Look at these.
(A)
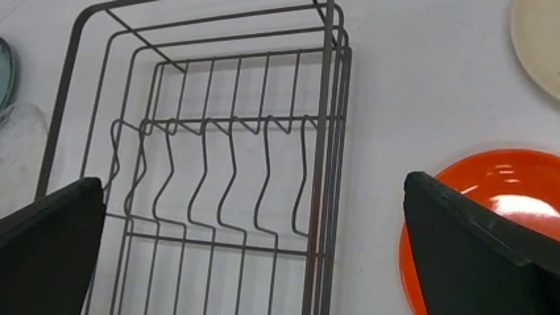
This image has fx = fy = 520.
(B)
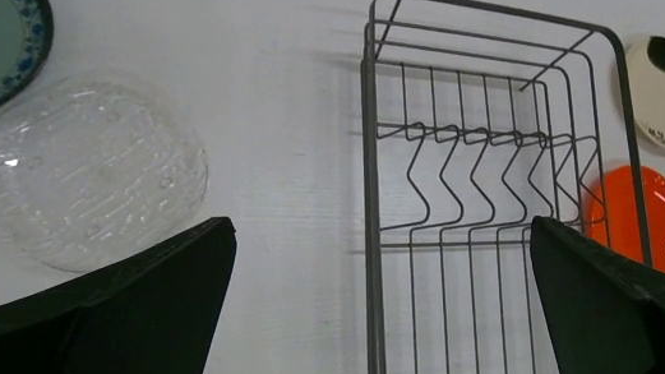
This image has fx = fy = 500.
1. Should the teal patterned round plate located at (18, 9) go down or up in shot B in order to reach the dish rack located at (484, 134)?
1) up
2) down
2)
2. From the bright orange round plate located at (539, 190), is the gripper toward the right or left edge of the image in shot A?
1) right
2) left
2)
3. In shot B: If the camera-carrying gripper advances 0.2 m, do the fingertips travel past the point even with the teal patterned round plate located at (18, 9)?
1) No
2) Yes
1)
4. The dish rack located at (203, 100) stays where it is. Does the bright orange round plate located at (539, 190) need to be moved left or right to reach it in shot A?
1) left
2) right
1)
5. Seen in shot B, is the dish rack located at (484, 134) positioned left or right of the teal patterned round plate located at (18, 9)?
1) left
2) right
2)
